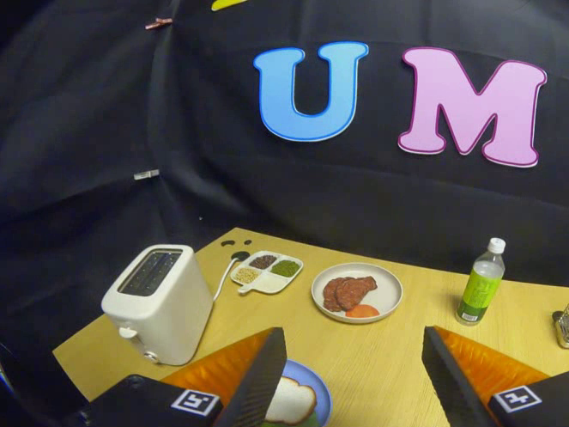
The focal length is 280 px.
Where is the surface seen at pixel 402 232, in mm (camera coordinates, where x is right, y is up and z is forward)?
(316, -58, 706)

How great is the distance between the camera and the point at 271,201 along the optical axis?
89.8 centimetres

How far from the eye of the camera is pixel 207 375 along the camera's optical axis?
9.6 centimetres

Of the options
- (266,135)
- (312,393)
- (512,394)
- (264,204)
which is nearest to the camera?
(512,394)

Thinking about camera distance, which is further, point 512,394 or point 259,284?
point 259,284

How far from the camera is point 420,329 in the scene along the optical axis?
45.7 cm

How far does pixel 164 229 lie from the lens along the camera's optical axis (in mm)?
1150

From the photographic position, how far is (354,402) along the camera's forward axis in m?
0.330

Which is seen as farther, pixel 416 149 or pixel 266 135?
pixel 266 135

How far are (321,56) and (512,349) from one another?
2.897 feet

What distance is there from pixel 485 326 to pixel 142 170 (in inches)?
48.32

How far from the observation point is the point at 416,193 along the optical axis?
25.43 inches

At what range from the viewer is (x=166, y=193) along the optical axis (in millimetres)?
1096

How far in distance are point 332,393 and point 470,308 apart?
31.5cm

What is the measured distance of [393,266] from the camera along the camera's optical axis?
68.1 cm

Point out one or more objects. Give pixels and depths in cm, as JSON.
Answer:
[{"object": "blue plate", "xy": [322, 393], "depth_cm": 34.2}, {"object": "small divided dish", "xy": [268, 271], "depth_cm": 69.8}, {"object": "green bottle", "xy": [481, 284], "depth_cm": 39.1}, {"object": "wooden counter", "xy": [366, 350], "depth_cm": 43.3}, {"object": "round plate", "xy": [389, 295], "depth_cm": 56.8}, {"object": "white toaster", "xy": [159, 315], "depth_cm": 37.7}]

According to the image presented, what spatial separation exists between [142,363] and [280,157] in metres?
0.700

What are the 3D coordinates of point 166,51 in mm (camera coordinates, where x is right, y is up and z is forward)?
(-511, 700, 843)
